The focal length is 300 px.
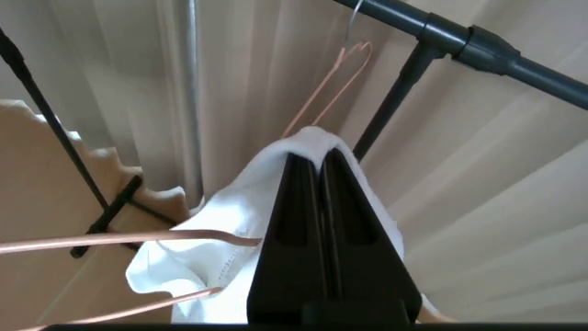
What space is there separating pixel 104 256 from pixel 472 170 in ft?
4.36

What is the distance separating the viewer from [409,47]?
0.49m

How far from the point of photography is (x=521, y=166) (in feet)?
1.97

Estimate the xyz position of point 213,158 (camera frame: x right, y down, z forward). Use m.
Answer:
(-0.264, -0.028, 1.001)

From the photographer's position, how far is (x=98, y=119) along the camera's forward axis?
1.25 meters

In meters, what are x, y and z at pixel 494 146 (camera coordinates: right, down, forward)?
(0.408, -0.041, 0.601)

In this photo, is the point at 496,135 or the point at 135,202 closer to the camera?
the point at 496,135

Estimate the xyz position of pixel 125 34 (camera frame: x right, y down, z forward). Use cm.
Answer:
(-41.4, -32.8, 73.3)

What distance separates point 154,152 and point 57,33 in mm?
467

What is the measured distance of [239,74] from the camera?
2.375ft

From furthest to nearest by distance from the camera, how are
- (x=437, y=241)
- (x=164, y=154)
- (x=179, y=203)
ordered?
(x=179, y=203) > (x=164, y=154) > (x=437, y=241)

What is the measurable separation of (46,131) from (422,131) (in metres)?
1.68

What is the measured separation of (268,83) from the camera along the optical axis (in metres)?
0.66

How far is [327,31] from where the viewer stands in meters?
0.56

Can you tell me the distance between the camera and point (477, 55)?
25.7 cm

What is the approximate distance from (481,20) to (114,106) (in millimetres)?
1082

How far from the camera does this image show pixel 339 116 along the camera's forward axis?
2.265 feet

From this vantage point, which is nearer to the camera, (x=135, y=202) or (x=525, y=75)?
(x=525, y=75)

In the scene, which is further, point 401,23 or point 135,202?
point 135,202

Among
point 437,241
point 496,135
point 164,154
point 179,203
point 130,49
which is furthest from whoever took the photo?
point 179,203

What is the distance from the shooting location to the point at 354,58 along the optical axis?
567 mm

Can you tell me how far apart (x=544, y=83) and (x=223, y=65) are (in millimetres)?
604

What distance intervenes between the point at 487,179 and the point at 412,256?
1.438 ft
